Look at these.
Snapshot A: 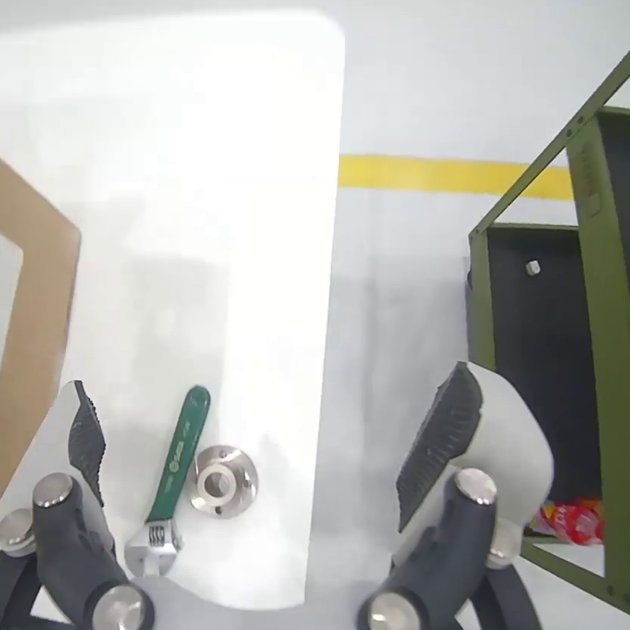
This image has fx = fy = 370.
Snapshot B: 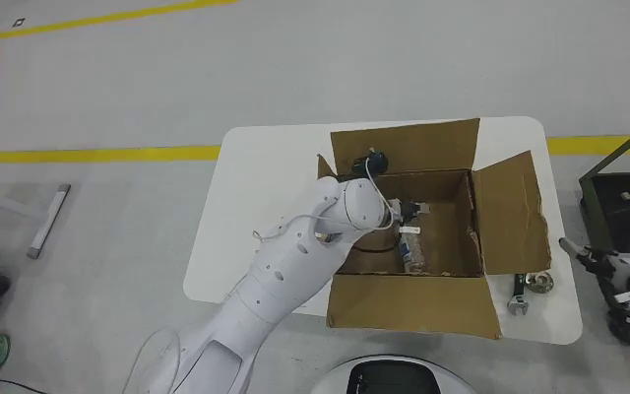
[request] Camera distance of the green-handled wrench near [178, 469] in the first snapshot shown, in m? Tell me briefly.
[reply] I'd say 0.286 m.
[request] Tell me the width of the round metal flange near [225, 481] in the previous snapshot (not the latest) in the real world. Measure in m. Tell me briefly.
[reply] About 0.056 m.
